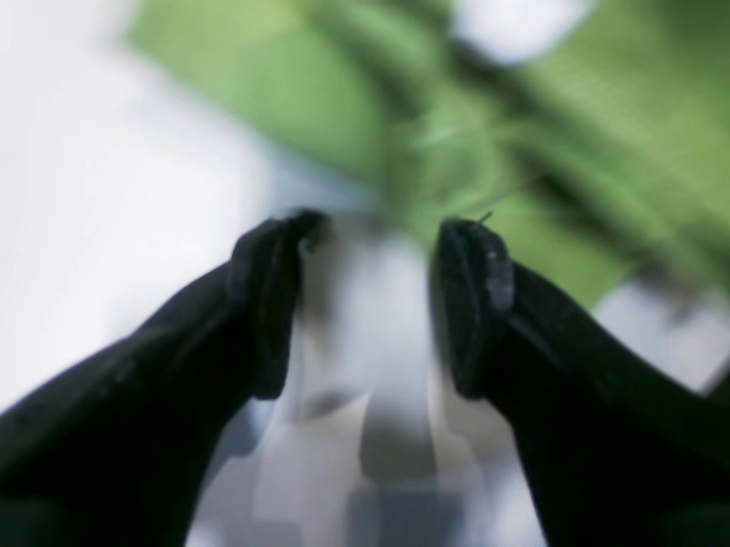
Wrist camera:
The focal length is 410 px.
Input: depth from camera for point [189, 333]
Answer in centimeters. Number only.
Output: 7.2
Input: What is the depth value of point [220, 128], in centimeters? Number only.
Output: 11.1
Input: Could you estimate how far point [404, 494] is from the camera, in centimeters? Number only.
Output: 12.0
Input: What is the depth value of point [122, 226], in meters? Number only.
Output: 0.105
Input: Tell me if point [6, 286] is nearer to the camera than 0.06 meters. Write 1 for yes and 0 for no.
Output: 0
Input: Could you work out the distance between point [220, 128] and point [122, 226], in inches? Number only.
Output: 1.4
